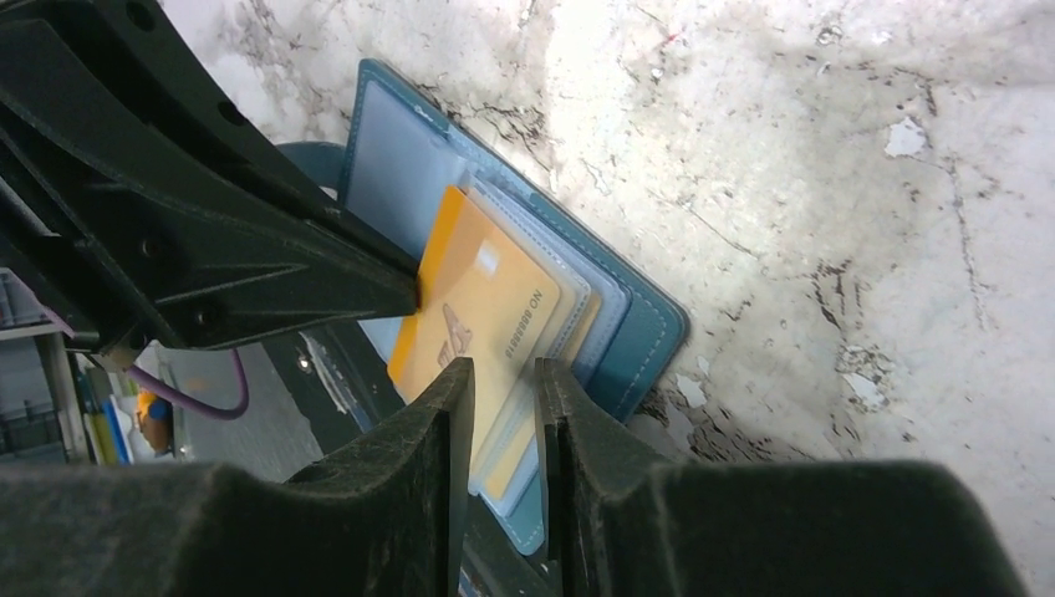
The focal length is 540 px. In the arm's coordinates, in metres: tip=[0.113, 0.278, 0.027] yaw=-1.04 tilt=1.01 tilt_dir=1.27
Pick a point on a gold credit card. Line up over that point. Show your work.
Gold credit card: at (489, 291)
Where the gripper would land: (531, 361)
Gap right in the image ≈ -0.016 m
Gap up in the image ≈ 0.018 m
Image right, in the arm's axes = (cos(yaw), sin(yaw)) = (cos(-1.04), sin(-1.04)) = (0.506, -0.862)
Image up, in the arm's axes = (-sin(yaw), cos(yaw)) = (0.862, 0.506)
Move = gap right · image right + gap up · image up = -0.016 · (0.506, -0.862) + 0.018 · (0.862, 0.506) = (0.007, 0.023) m
Goal = tip + move = (0.113, 0.278) + (0.007, 0.023) = (0.120, 0.301) m
Distance to move = √(0.007² + 0.023²) = 0.024 m
Lined up to begin with (within 0.02 m)? 0.024 ≥ 0.02, so no
